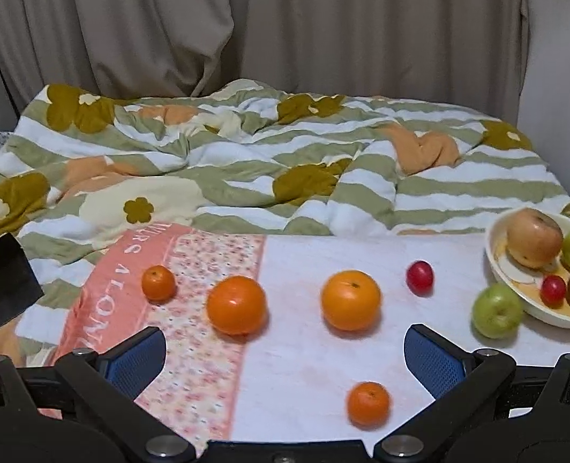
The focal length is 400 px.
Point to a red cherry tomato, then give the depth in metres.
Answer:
(419, 277), 0.400 metres

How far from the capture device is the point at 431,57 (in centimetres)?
138.7

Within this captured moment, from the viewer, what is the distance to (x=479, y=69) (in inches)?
54.66

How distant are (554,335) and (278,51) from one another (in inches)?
53.74

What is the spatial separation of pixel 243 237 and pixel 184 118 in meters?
0.788

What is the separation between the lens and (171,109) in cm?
117.7

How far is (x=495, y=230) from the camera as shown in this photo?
0.444 meters

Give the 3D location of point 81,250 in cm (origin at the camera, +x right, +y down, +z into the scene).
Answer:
(-43.6, 4.0, 77.9)

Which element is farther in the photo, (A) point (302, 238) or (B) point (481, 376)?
(A) point (302, 238)

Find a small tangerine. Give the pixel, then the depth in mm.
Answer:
[368, 404], 284 mm

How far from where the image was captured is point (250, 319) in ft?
1.183

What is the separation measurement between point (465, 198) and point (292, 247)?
0.587 m

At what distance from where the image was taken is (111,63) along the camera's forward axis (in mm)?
1313

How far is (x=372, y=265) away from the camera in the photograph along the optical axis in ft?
1.461

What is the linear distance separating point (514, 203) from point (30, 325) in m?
1.068

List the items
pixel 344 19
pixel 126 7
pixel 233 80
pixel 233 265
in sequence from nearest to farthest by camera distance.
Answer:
pixel 233 265
pixel 126 7
pixel 344 19
pixel 233 80

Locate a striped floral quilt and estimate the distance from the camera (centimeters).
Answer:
(286,167), 97.4 centimeters

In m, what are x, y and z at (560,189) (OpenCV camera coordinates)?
(0.717, -0.114, 0.859)

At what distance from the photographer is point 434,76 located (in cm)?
144.4

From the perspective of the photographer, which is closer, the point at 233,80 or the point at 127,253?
the point at 127,253

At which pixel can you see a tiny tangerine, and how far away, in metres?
[159,283], 0.402 metres
